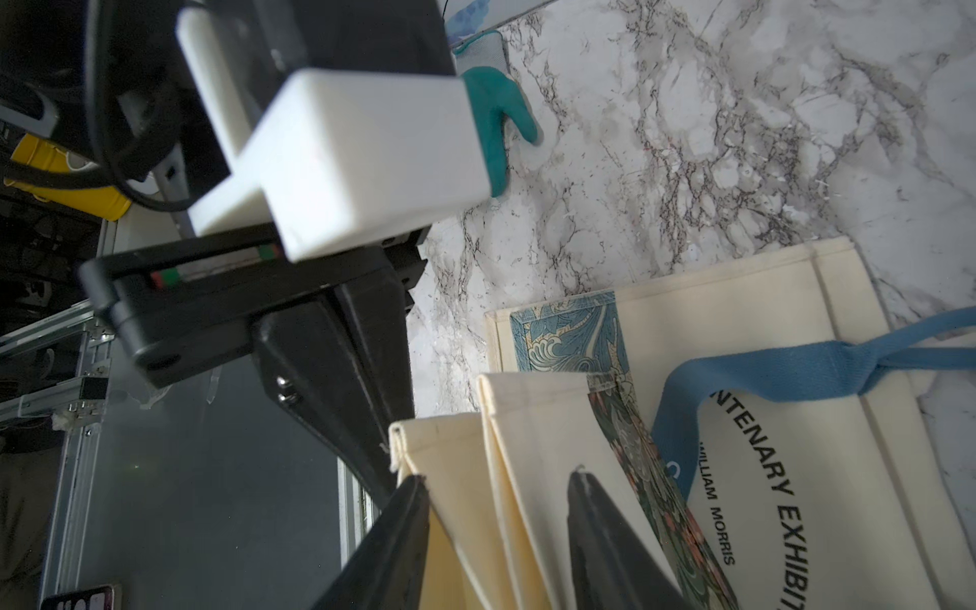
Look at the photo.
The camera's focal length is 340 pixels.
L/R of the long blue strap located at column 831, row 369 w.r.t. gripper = Right.
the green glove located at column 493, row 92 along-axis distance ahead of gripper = 41 cm.
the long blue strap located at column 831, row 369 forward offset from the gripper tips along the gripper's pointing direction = 14 cm.
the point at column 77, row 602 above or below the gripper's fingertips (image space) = Below.
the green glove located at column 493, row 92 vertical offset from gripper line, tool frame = Up 12 cm.
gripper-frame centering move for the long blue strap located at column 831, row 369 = Right 25 cm, down 6 cm.
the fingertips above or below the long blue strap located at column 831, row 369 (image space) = Below.
